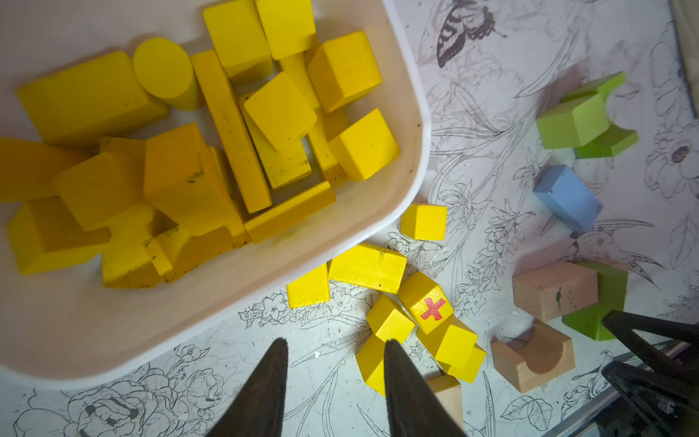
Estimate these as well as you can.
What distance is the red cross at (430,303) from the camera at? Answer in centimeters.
Approximately 19.0 centimeters.
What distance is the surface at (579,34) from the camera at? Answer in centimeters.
Approximately 22.0 centimeters.
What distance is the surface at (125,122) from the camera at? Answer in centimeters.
Approximately 14.6 centimeters.
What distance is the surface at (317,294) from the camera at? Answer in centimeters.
Approximately 17.2 centimeters.
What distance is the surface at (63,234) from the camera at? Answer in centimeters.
Approximately 13.3 centimeters.
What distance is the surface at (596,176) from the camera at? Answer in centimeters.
Approximately 24.2 centimeters.
